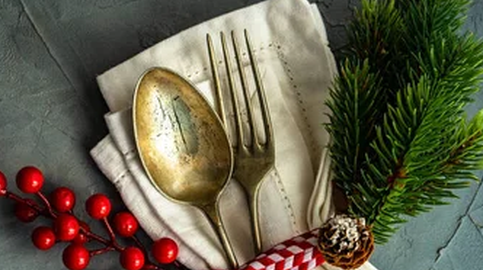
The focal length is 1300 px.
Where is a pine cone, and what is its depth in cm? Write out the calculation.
Pixel: (345, 241)
Edges: (322, 227), (370, 256)
Size in the image = sqrt((370 - 322)^2 + (256 - 227)^2) = 56 px
Actual size: about 2.5 cm
Depth = focal length * actual size / size in the image = 1300 * 2.5 / 56 = 58.0 cm
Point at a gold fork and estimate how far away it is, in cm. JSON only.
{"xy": [250, 174], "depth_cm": 62.3}
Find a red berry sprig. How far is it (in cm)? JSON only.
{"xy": [86, 235], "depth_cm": 62.8}
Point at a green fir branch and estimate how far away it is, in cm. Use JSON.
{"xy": [410, 103], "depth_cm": 56.9}
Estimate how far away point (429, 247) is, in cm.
64.9
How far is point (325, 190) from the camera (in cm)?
61.5
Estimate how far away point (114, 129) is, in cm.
63.1
